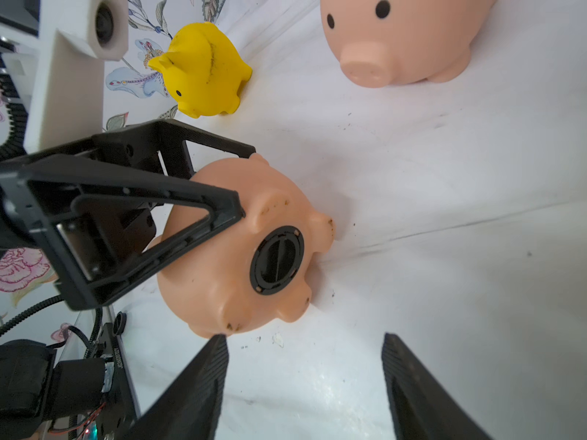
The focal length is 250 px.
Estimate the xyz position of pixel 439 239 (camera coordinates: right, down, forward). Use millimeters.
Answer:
(87, 11, 143)

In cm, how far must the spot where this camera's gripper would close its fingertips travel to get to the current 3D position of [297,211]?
7.1

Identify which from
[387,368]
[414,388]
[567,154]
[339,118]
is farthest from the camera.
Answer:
[339,118]

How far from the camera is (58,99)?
126mm

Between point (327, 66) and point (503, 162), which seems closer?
point (503, 162)

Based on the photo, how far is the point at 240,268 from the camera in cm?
13.0

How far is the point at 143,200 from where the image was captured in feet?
0.36

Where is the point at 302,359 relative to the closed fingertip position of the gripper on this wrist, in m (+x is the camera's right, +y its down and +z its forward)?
(0.003, 0.048, 0.087)

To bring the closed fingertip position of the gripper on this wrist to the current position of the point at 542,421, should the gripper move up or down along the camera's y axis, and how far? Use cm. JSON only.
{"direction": "down", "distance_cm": 3.1}

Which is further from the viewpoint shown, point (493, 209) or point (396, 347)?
point (493, 209)

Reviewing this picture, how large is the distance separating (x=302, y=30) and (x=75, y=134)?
27.5 cm

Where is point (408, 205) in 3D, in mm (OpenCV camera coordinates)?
(76, -9, 159)

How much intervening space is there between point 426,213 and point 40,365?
0.46 metres

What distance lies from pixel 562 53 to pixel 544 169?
0.06 metres

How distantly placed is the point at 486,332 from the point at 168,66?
0.39 meters

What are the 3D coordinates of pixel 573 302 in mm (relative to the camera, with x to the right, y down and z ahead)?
(121, 33, 103)

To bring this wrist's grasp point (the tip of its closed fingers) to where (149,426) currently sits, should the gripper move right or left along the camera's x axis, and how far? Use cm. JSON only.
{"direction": "left", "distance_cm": 3.8}

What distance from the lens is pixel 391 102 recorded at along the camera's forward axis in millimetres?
189

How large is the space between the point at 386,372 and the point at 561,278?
0.299 ft

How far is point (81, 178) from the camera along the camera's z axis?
9.7 centimetres

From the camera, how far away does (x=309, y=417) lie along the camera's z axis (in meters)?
0.17

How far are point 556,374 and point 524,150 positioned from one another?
99mm

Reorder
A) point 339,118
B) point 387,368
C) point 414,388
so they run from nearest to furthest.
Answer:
1. point 414,388
2. point 387,368
3. point 339,118

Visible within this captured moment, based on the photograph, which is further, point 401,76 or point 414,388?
point 401,76

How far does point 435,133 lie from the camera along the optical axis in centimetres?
16.0

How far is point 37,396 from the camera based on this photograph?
310 mm

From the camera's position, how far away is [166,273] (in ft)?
0.45
